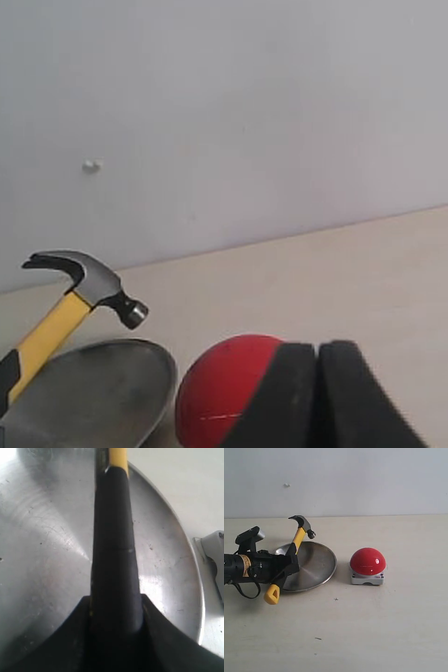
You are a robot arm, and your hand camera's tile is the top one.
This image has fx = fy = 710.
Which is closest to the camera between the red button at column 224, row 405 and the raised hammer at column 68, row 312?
the red button

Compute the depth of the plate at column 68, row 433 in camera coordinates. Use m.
~0.570 m

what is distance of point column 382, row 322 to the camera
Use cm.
~53.6 cm

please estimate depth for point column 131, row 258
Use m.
~0.815 m

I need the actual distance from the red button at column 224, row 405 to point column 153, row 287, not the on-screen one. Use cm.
~35.5 cm

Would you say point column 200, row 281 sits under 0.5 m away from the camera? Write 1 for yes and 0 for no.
0

